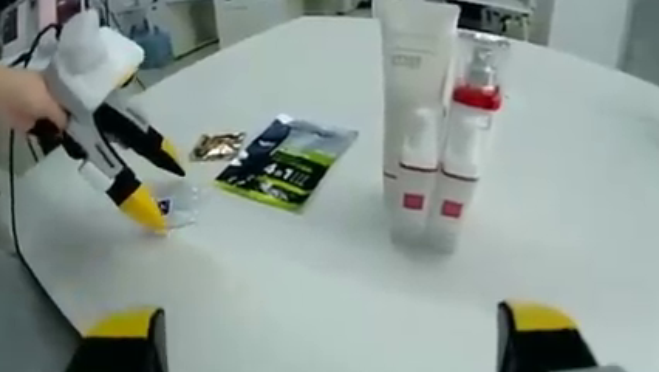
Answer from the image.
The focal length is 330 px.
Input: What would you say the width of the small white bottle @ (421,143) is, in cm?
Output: 2.9 cm
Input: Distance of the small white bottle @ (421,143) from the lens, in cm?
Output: 21.0 cm
